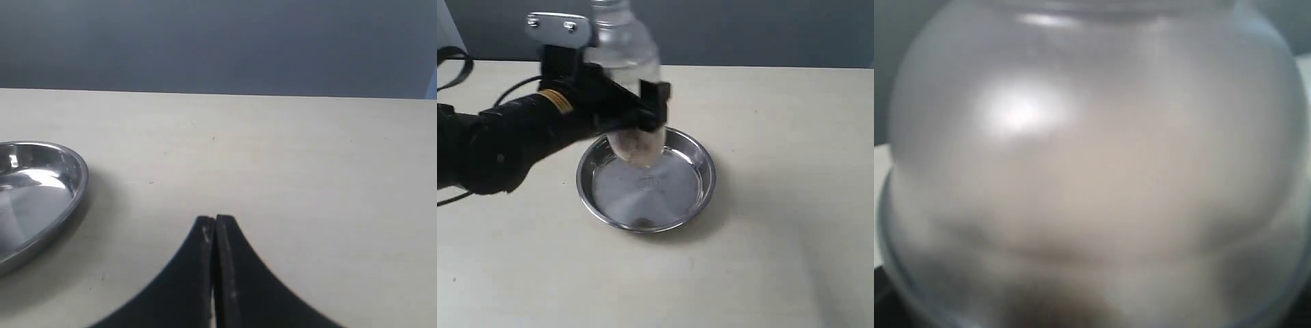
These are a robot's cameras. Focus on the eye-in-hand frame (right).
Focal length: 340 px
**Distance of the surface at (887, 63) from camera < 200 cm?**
yep

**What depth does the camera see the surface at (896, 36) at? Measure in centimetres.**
67.8 cm

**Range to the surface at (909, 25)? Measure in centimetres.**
67.1 cm

